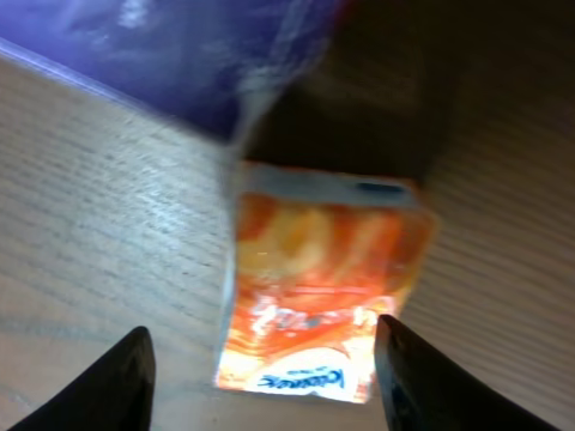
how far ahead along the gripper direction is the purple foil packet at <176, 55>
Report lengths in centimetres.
4.1 cm
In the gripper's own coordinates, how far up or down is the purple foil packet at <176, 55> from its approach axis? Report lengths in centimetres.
Up: 6.6 cm
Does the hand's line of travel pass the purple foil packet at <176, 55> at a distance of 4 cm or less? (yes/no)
No
